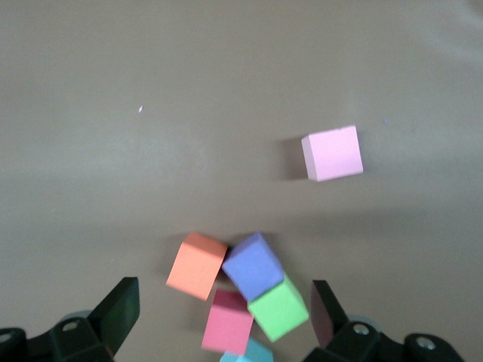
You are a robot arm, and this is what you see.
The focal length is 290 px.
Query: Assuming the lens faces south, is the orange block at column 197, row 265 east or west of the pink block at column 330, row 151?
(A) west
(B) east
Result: B
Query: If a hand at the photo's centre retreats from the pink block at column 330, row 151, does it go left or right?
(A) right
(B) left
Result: B
